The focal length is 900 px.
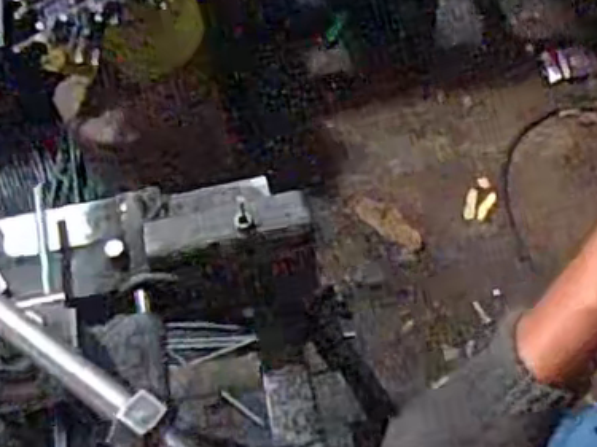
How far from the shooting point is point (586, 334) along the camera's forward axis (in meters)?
0.456

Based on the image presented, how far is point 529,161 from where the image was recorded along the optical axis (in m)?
1.602

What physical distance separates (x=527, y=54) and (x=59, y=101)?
0.885 m

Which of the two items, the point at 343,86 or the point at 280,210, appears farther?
the point at 343,86

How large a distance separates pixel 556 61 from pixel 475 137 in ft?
0.798

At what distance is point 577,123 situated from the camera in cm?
163.1

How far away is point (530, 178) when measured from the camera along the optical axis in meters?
1.589

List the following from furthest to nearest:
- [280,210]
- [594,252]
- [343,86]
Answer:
[343,86] → [280,210] → [594,252]

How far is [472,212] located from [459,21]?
405 mm

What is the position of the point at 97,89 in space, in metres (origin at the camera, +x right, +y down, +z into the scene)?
(-0.307, -0.206, 1.361)

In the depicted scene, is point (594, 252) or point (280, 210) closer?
point (594, 252)

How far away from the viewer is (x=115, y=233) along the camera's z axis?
74.7 cm

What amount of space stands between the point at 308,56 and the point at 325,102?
0.103m

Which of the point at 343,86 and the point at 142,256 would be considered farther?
the point at 343,86

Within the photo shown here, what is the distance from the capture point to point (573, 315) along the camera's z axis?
18.09 inches

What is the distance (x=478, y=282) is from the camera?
4.839 feet

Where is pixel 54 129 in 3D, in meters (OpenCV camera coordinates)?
(-0.434, -0.169, 1.589)

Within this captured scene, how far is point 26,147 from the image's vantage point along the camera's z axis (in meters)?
1.616

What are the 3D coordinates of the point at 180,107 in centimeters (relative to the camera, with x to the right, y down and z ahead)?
(-19.1, -19.0, 144.5)

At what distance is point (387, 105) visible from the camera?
1648 millimetres

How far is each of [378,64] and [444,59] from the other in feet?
0.451

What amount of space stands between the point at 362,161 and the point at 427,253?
0.669ft

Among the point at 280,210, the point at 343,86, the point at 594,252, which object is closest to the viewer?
the point at 594,252
